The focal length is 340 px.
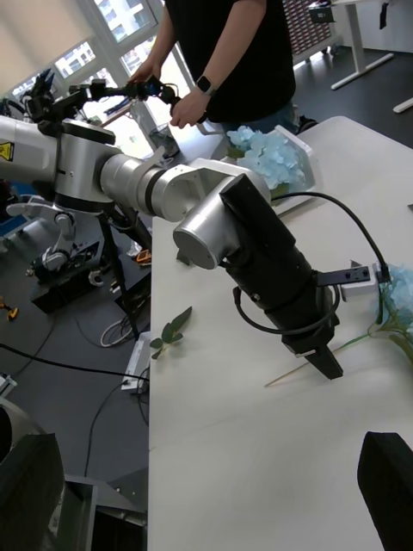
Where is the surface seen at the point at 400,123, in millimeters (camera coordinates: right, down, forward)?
(1389, -1075, 2346)

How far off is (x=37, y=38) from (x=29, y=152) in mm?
4393

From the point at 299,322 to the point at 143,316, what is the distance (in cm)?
178.6

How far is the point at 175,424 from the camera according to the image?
0.572 meters

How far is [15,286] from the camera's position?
11.711 feet

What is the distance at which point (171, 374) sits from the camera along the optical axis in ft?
2.154

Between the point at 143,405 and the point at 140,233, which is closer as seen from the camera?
the point at 140,233

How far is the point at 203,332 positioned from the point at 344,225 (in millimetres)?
379

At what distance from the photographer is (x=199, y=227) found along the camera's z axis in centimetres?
35.2

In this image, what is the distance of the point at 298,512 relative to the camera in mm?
401

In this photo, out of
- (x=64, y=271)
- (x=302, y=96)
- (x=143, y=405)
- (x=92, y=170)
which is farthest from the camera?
(x=302, y=96)

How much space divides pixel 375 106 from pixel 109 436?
3.001 metres

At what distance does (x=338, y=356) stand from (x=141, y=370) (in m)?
1.321

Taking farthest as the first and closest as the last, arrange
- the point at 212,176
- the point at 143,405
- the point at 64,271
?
1. the point at 64,271
2. the point at 143,405
3. the point at 212,176

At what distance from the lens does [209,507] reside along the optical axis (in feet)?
1.484

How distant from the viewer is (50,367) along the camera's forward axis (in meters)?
2.216

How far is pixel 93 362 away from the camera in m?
2.046

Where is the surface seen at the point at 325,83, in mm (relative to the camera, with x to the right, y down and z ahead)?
(1306, -2053, 3548)

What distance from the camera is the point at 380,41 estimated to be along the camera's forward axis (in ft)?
10.782

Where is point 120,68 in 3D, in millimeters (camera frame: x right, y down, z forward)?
(-1006, -2548, 4095)

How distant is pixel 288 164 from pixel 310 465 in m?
0.634

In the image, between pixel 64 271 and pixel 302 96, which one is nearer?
pixel 64 271

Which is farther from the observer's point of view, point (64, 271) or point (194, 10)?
point (64, 271)
